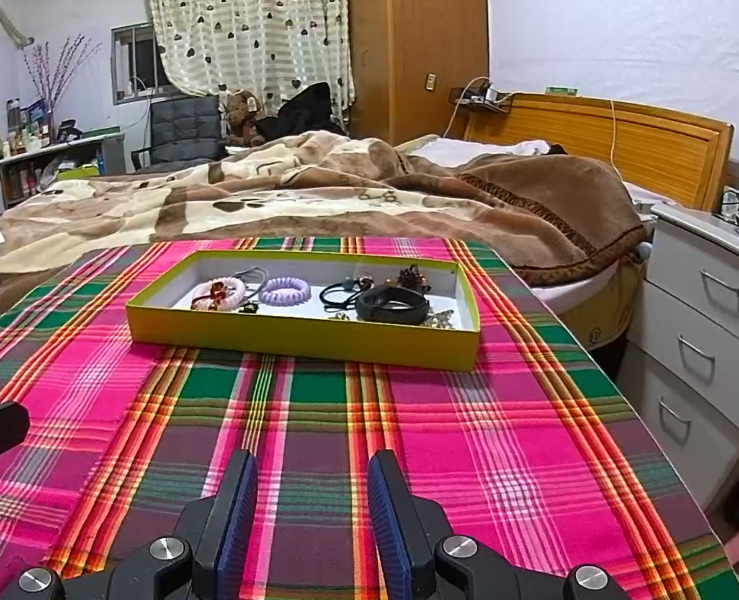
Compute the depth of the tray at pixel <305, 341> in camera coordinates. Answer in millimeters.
approx. 320 mm
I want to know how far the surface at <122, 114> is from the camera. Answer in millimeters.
approx. 2363 mm
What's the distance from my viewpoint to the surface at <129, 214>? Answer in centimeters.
approx. 95.3 cm
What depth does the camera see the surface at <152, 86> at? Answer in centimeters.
approx. 238.7 cm
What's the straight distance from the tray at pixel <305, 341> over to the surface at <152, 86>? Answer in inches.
approx. 111.9 in
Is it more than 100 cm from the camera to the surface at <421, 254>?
no
